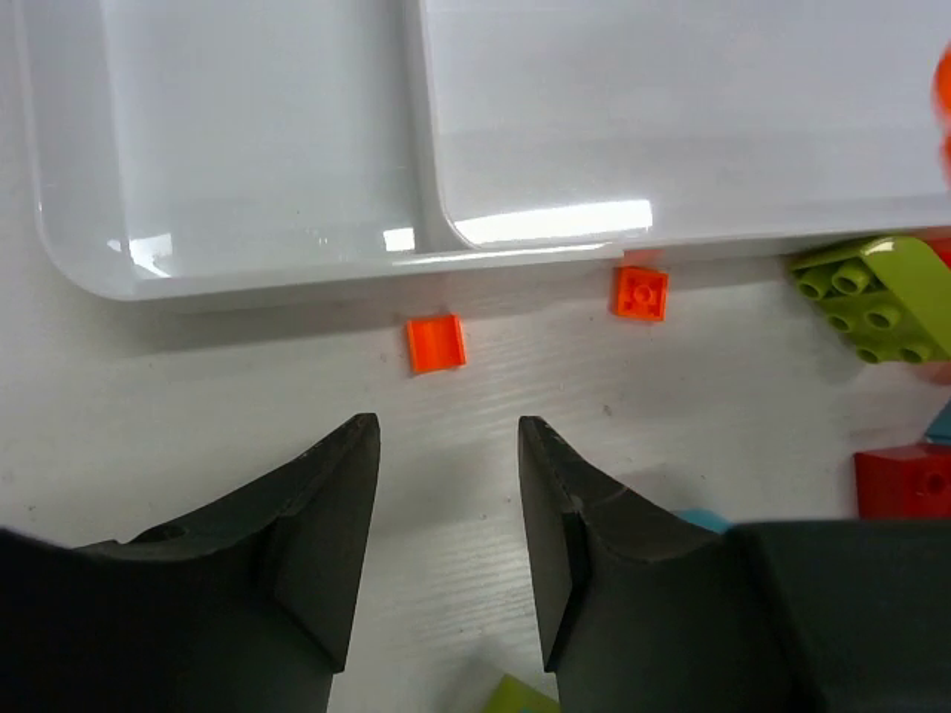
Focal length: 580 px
(1) If this image had been mistakenly mirrored left-to-right, on which side of the lime green brick near (883, 288) would the small orange tile near (437, 348) appear, left or right?
Solution: Right
(2) If the camera photo were rotated 360 degrees, which side of the lime green brick near (883, 288) would the small orange tile near (437, 348) appear on: left or right?
Solution: Left
(3) Which vertical rule-of-thirds line is the white tray near (226, 144) farther from: left or right?
Solution: Right
